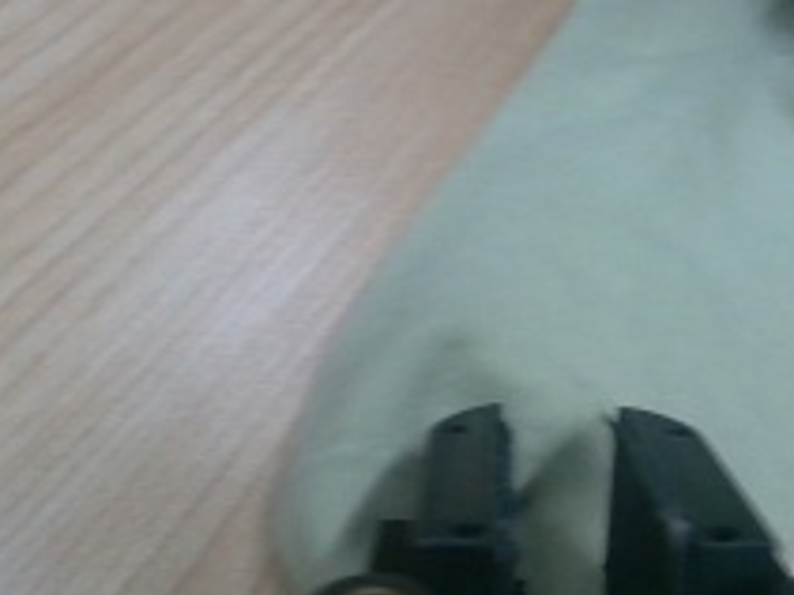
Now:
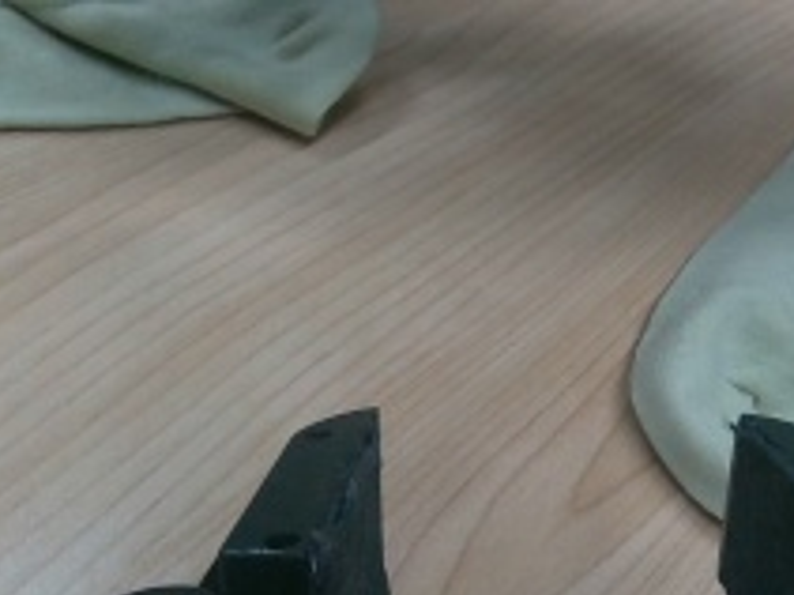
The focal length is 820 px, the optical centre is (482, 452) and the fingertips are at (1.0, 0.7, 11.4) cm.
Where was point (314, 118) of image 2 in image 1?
out of view
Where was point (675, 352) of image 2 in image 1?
[330, 456]
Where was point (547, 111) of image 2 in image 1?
[166, 9]
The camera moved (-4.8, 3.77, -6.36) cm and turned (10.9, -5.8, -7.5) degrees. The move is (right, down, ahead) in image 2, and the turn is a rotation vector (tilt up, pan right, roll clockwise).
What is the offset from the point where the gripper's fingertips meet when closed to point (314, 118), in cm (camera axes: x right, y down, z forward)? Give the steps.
Same point in image 1: out of view, so can't triangulate
Depth by eye ≈ 19.4 cm
Right of the camera = (x - centre x) · depth / focal length = (314 - 482) · 19.4 / 820 = -4.0 cm
Down from the camera = (y - centre y) · depth / focal length = (118 - 452) · 19.4 / 820 = -7.9 cm
Offset = (right, down, depth) - fingertips = (-4.0, -7.9, 19.4) - (1.0, 0.7, 11.4) = (-5.0, -8.6, 8.0) cm
If I closed now, would that point be between the fingertips? no
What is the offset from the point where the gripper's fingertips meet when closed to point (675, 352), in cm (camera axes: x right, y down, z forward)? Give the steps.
Same point in image 1: (330, 456)
Lens distortion: small
Corrected for the turn = (330, 456) rotated by (-10.9, 5.8, 7.5) degrees = (403, 598)
Shift in x = 403 - 675 = -272 px
Pixels from centre = 403 - 482 = -79 px
Depth = (focal length · move right - pixels from centre · move ahead) / shift = (820 · (-4.8) - (-79) · (-6.36)) / (-272) = (-3936 - 502.44) / (-272) = -4438.44 / (-272) = 16.3 cm
Right of the camera = (x - centre x) · depth / focal length = (675 - 482) · 16.3 / 820 = 3.8 cm
Down from the camera = (y - centre y) · depth / focal length = (352 - 452) · 16.3 / 820 = -2.0 cm
Offset = (right, down, depth) - fingertips = (3.8, -2.0, 16.3) - (1.0, 0.7, 11.4) = (2.8, -2.7, 4.9) cm
If I closed now, would that point be between the fingertips? no
